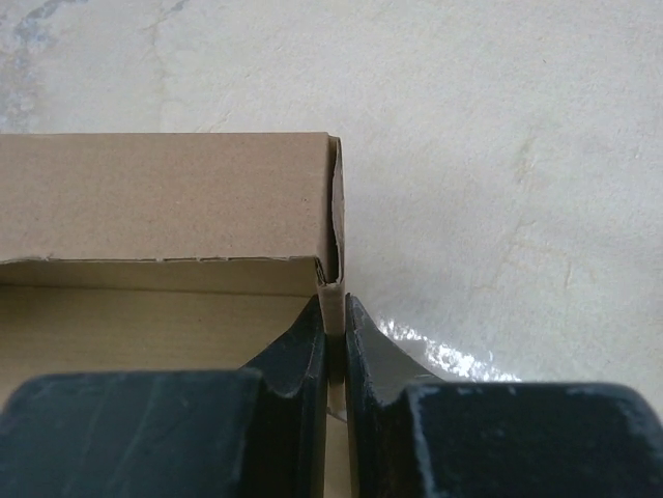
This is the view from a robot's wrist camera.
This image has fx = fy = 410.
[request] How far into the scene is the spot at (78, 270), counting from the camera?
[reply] 171 millimetres
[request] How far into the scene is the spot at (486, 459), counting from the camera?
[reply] 30 millimetres
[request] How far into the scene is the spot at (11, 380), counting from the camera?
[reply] 171 millimetres
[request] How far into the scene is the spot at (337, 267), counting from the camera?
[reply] 100 millimetres
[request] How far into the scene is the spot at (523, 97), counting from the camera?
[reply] 204 millimetres
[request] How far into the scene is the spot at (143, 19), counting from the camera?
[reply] 250 millimetres
